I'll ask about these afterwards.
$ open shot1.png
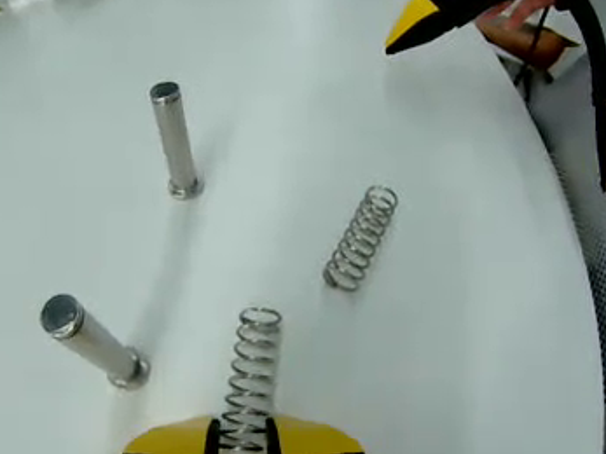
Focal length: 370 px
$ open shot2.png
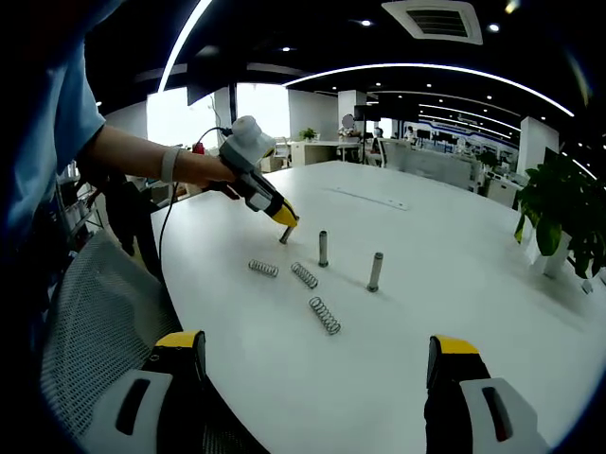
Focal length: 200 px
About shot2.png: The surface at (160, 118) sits 2.648m from the camera.
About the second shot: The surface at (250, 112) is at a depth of 3.866m.
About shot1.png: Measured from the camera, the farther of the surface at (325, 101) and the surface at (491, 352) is the surface at (325, 101).
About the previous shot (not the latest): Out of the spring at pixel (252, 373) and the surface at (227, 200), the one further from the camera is the surface at (227, 200).
